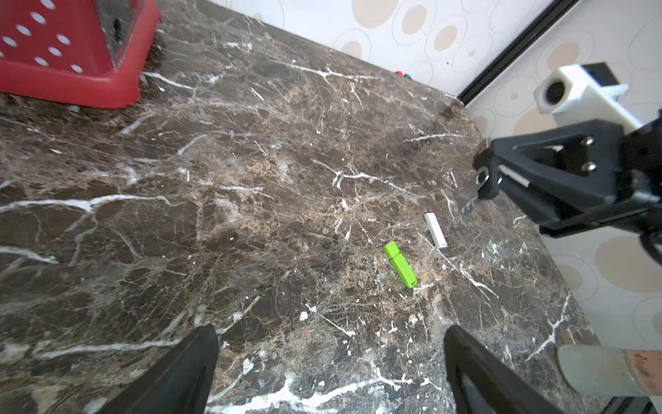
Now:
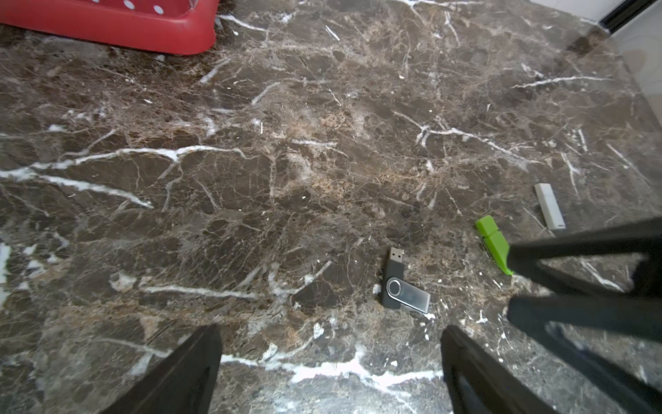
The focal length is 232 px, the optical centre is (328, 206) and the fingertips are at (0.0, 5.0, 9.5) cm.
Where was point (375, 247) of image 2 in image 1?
[301, 278]
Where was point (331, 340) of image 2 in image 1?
[261, 373]
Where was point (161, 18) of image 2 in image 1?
[80, 75]
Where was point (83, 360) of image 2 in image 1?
out of view
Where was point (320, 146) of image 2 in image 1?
[247, 190]
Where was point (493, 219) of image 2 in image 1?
[395, 244]
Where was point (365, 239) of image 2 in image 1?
[291, 272]
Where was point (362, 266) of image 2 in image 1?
[289, 296]
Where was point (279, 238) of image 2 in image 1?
[206, 280]
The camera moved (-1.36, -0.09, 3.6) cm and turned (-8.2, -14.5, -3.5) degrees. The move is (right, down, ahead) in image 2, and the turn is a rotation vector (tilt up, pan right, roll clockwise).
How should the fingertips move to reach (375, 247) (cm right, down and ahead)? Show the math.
Same point in image 1: (301, 278)
Lens distortion: small
With the camera's turn undone = (301, 278) rotated by (8.2, 14.5, 3.5) degrees = (357, 243)
Parallax in x = 357 − 375 = -18 px
Pixels from centre = 357 − 328 = 29 px
Depth = (focal length × move right − pixels from centre × move ahead) ÷ parallax = (232 × (-1.36) − 29 × 3.6) ÷ (-18) = (-315.52 − 104.4) ÷ (-18) = -419.92 ÷ (-18) = 23.3 cm
Right of the camera ≈ 4.8 cm
Down from the camera ≈ 3.8 cm
From the fingertips = (right, down, depth) − fingertips = (4.8, 3.8, 23.3) − (0.0, 5.0, 9.5) = (4.8, -1.2, 13.8) cm
Would closing now pinch that exact spot? no
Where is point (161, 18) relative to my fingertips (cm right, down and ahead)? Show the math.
Same point in image 1: (80, 75)
Lens distortion: small, but non-square pixels can throw off triangulation
Depth by eye ≈ 19.6 cm
Right of the camera ≈ -14.1 cm
Down from the camera ≈ -15.0 cm
From the fingertips = (right, down, depth) − fingertips = (-14.1, -15.0, 19.6) − (0.0, 5.0, 9.5) = (-14.1, -20.0, 10.1) cm
Would closing now pinch that exact spot? no
